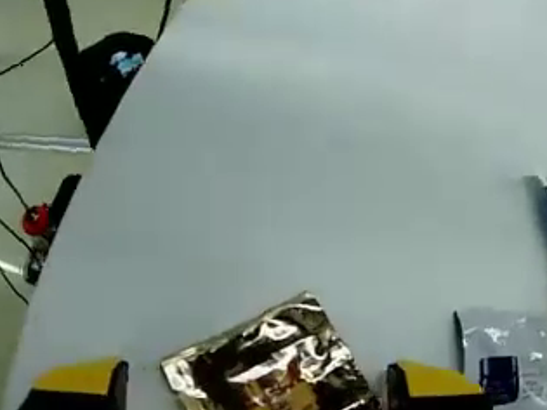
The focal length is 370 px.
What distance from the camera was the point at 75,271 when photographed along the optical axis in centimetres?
13.7

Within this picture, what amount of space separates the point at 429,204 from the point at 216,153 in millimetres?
110

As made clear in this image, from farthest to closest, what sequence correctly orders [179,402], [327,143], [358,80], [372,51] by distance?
[372,51]
[358,80]
[327,143]
[179,402]

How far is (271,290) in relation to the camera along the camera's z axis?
142 millimetres

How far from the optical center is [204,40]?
0.764 feet

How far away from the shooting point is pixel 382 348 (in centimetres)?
13.3

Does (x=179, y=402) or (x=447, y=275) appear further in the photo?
(x=447, y=275)

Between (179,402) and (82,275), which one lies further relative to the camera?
(82,275)

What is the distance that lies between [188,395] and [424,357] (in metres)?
0.093

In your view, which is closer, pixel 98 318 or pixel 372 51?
pixel 98 318

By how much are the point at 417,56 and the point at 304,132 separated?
14.0cm

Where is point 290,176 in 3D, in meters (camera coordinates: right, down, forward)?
(0.008, -0.014, 0.174)

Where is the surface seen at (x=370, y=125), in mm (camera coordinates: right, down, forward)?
(56, -45, 200)

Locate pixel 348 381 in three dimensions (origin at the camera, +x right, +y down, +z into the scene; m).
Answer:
(0.029, 0.066, 0.124)

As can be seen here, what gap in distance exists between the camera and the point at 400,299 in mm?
145

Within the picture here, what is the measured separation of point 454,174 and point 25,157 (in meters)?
1.338

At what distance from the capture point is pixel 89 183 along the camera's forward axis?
6.36 inches

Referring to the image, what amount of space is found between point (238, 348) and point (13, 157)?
4.415 feet

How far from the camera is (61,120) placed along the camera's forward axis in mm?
1193

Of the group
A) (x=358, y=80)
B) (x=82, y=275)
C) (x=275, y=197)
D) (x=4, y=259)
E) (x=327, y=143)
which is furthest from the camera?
(x=4, y=259)

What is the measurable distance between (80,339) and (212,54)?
0.611ft

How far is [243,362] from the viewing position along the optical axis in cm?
12.5

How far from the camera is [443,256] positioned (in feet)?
0.518
